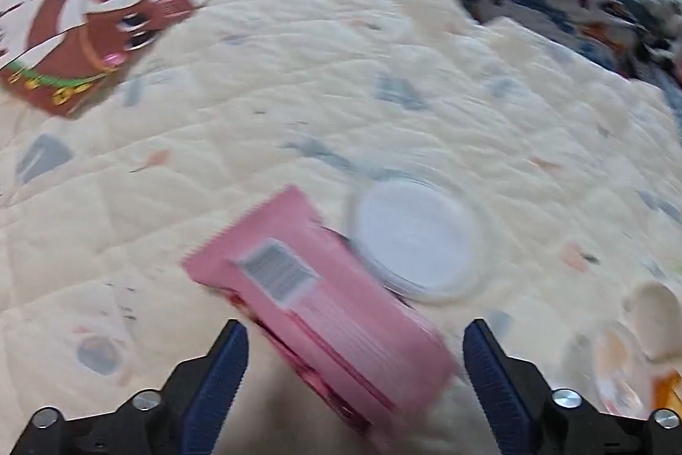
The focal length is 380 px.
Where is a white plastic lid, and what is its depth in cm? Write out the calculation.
Position in the image: (416, 241)
Opposite edges: (354, 195), (479, 281)
Size in pixels = √((479 − 354)² + (281 − 195)²) = 152 px
Physical size ≈ 9.0 cm
Depth = focal length × physical size ÷ size in pixels = 380 × 9.0 ÷ 152 = 22.5 cm
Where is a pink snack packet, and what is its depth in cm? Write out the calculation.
Position in the image: (330, 308)
Opposite edges: (282, 356), (369, 271)
Size in pixels = √((369 − 282)² + (356 − 271)²) = 122 px
Physical size ≈ 5.4 cm
Depth = focal length × physical size ÷ size in pixels = 380 × 5.4 ÷ 122 = 16.8 cm
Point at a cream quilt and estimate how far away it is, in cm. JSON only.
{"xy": [231, 155], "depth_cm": 22.9}
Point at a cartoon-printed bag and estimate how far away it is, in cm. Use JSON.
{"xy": [90, 13], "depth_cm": 25.2}
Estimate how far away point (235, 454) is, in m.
0.142
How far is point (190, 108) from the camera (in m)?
0.245
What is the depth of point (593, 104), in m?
0.354
